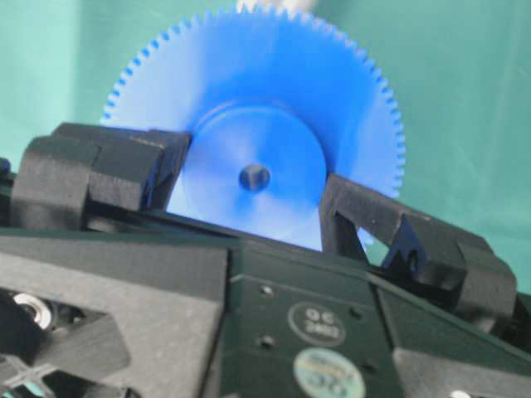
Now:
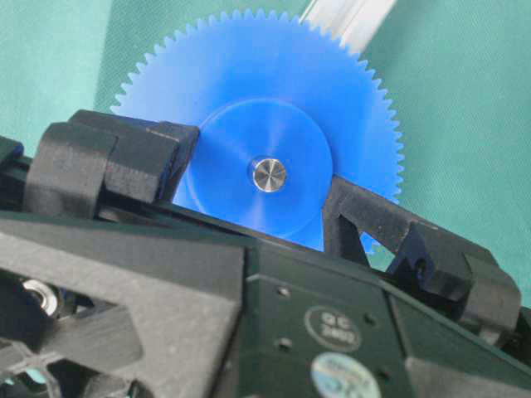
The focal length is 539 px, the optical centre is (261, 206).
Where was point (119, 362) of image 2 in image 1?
moved
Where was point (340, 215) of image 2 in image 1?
moved
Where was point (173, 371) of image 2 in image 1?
moved
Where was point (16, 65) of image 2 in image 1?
out of view
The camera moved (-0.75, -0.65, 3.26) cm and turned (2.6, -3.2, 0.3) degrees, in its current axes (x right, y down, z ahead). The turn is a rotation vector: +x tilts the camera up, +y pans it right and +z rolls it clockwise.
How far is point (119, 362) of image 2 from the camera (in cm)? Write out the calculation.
Match in image 1: it moved, so can't triangulate
Depth by eye ~ 9.1 cm
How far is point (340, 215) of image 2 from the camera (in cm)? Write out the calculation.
Match in image 1: it moved, so can't triangulate
Depth by eye ~ 17.4 cm
